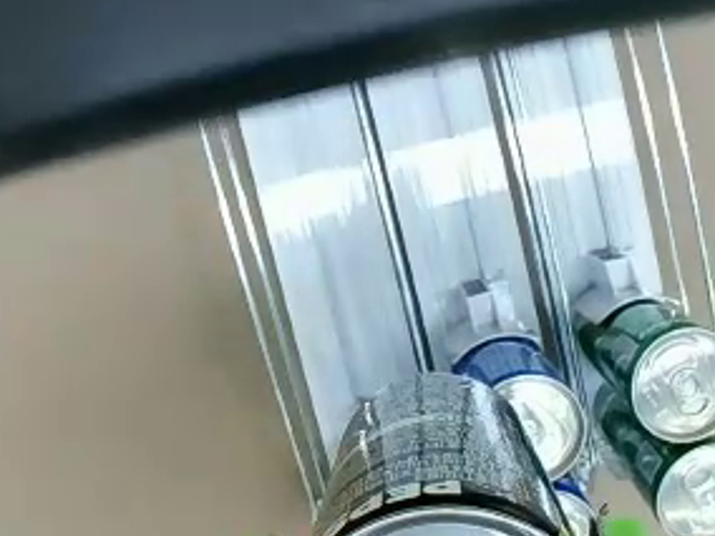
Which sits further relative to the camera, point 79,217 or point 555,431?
point 79,217

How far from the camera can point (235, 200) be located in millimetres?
511

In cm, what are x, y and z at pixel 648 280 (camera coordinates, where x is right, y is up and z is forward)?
(16.8, -0.6, 51.0)

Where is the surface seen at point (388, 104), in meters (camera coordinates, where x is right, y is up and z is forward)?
(0.017, 0.090, 0.497)

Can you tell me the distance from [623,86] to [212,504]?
347mm

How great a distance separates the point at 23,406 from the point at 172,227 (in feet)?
0.484

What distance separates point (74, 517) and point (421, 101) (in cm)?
33.0

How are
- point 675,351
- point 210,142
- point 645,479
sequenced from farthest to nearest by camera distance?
1. point 210,142
2. point 645,479
3. point 675,351

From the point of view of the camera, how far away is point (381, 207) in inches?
19.88

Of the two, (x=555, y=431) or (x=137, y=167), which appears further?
(x=137, y=167)

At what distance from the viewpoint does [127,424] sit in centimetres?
53.3

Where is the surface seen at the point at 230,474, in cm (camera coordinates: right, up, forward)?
(-7.7, -12.4, 53.7)

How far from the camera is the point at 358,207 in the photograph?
0.505 metres

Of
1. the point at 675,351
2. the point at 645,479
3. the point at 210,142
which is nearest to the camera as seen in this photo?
the point at 675,351

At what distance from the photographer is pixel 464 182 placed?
0.503 m

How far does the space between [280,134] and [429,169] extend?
0.275ft

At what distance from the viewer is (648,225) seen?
50.5cm

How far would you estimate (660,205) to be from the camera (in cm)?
50.8

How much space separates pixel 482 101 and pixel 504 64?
0.025 m

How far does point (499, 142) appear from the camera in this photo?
0.500 meters

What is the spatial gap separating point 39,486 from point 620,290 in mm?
371

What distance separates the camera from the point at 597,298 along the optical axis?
48.6cm
